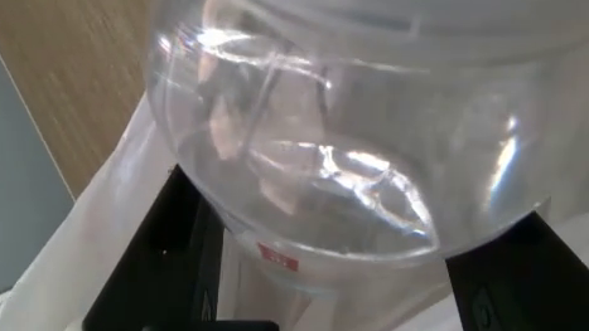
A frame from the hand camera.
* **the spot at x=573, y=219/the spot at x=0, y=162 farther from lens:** spot at x=0, y=162
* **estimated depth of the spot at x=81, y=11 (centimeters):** 27.8
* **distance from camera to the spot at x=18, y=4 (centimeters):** 27.9
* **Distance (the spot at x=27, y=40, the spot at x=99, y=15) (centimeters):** 5.1
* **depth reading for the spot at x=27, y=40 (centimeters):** 27.4
